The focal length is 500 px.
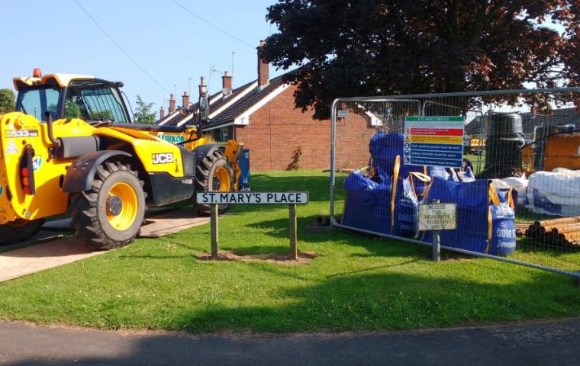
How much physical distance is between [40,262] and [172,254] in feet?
5.85

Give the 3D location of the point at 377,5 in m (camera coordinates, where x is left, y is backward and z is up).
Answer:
(-1.93, -10.92, 3.91)

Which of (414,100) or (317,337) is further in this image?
(414,100)

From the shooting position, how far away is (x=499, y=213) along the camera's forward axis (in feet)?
20.8

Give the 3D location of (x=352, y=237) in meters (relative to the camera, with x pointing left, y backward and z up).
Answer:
(-0.96, -7.62, -0.84)

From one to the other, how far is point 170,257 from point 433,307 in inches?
137

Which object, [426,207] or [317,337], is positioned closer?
[317,337]

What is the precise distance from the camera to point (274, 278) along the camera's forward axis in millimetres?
5621

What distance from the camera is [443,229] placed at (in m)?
6.14

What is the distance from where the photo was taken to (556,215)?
8.90 metres

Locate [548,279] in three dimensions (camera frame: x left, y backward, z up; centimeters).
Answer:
(-288, -553, -108)

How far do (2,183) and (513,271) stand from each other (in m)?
6.46

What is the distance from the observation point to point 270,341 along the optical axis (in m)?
4.21

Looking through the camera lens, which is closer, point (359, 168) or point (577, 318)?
point (577, 318)

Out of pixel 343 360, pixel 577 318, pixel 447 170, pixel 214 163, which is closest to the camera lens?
pixel 343 360

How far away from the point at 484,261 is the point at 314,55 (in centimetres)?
811

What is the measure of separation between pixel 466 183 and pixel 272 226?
3.37 meters

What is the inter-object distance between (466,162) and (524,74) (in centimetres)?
540

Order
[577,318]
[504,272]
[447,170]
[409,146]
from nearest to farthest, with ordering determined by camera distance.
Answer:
[577,318]
[504,272]
[409,146]
[447,170]

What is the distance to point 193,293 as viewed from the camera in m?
5.20

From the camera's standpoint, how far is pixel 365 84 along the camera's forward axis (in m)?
12.4

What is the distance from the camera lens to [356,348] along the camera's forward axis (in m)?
4.04

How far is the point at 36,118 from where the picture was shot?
24.3ft
